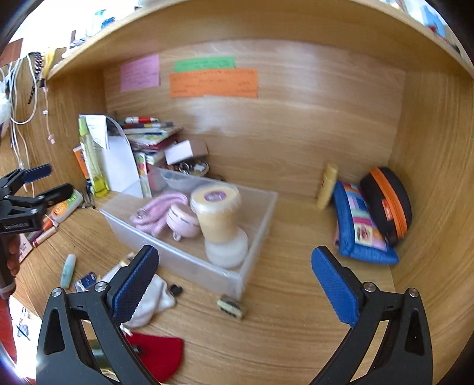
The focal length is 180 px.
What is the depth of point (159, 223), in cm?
29.2
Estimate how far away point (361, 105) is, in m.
0.265
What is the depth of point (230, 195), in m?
0.239
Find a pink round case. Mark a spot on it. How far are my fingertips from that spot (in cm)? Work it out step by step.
Where the fingertips would meet: at (235, 247), depth ≈ 12.9 cm
Pink round case: at (181, 219), depth ≈ 26.4 cm
Forward = object depth - fingertip depth = 26.4 - 12.9 = 13.5 cm
Right of the fingertips ≈ -7.9 cm
Down from the fingertips ≈ -0.3 cm
Distance = √(forward² + right² + down²) = √(13.5² + (-7.9)² + (-0.3)²) = 15.6 cm
